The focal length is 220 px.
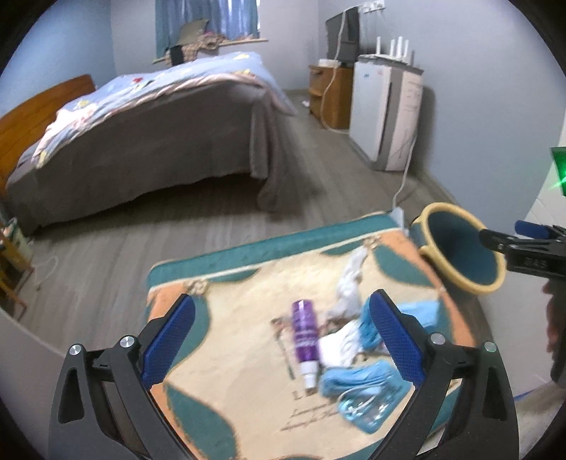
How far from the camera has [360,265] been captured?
14.33 inches

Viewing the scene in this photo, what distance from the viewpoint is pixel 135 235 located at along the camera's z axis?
0.760 m

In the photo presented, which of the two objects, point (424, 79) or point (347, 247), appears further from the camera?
point (424, 79)

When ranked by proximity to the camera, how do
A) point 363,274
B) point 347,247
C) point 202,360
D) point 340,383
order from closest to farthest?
1. point 340,383
2. point 202,360
3. point 363,274
4. point 347,247

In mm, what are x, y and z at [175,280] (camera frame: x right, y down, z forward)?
(-189, 82, 341)

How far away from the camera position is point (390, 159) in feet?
3.330

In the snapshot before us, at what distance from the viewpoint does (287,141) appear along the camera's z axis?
1.332 metres

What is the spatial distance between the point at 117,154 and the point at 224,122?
1.524ft

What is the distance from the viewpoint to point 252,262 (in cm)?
37.0

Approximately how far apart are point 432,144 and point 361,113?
43.5 cm

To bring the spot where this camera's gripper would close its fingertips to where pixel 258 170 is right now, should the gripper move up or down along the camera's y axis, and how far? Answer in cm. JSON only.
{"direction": "up", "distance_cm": 24.6}

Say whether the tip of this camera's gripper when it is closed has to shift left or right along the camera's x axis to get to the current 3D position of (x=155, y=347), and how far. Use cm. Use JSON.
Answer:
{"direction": "left", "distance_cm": 4.9}

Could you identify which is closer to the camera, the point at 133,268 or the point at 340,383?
the point at 340,383

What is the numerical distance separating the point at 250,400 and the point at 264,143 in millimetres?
684

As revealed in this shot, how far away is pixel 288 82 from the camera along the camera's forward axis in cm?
256.8

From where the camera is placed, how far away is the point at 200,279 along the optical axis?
1.136 ft

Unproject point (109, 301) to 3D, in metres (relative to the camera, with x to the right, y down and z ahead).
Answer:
(-0.600, 0.235, 0.548)

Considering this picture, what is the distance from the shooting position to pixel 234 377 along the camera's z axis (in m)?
0.244

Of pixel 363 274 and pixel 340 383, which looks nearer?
pixel 340 383

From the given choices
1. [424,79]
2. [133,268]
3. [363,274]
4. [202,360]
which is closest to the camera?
[202,360]

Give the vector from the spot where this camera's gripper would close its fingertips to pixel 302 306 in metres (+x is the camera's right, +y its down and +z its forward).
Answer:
(0.027, 0.068, 0.162)

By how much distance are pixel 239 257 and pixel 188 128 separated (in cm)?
53.4

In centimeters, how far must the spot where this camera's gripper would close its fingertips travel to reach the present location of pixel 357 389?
18.3

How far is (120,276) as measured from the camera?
619 millimetres

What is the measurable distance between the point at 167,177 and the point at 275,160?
420 millimetres

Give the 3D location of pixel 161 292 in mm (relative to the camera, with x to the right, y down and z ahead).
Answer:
(-212, 102, 325)

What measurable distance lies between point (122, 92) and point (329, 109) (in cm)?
135.8
